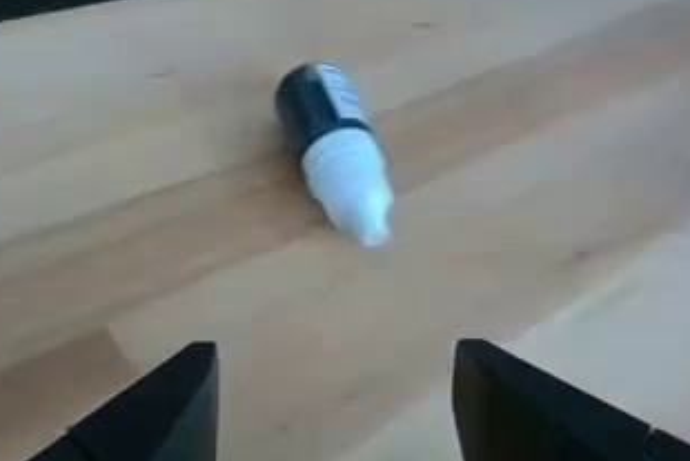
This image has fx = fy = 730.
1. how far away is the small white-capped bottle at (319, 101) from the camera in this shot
17 cm
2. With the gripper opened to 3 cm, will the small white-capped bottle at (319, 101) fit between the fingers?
Yep
